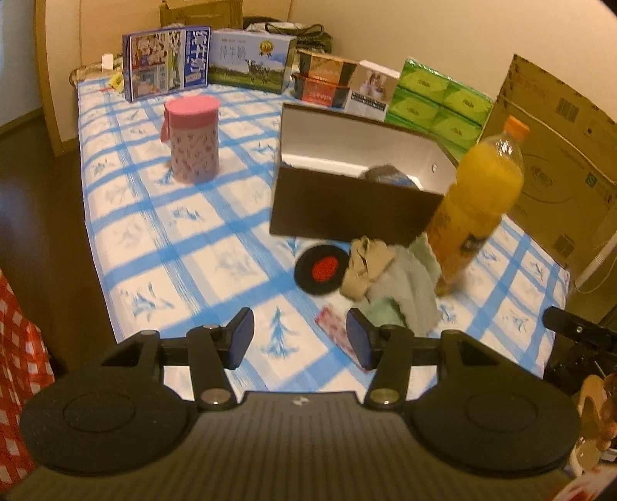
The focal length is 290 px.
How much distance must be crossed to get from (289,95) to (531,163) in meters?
0.780

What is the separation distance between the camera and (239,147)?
579 mm

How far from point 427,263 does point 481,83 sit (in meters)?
1.086

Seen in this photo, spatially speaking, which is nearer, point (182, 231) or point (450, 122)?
point (182, 231)

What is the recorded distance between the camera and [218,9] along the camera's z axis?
107.3cm

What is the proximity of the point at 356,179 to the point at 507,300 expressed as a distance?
1.192 feet

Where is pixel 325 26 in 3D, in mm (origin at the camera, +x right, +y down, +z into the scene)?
(148, -1332, 1379)

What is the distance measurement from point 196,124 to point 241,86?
0.599 m

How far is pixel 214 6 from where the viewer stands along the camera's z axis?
1047mm

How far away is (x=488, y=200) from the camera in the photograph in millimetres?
285

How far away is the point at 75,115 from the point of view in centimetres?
115.0

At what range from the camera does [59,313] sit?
72.7 cm

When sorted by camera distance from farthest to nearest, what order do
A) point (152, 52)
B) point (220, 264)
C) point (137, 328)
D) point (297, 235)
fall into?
1. point (152, 52)
2. point (297, 235)
3. point (220, 264)
4. point (137, 328)

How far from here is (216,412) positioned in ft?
0.176

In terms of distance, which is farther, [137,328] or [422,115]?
[422,115]

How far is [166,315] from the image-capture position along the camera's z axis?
0.301m

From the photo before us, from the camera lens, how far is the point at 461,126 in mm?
641

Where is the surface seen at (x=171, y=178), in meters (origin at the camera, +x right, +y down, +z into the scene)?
(-0.234, -0.119, 0.472)

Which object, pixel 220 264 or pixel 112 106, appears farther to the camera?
pixel 112 106

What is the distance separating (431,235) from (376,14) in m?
1.431

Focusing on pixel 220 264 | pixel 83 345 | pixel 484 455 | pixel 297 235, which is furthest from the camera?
pixel 83 345

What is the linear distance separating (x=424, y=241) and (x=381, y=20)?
1.399 metres

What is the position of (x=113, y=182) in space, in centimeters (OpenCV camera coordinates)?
(-34.4, -11.4, 43.8)
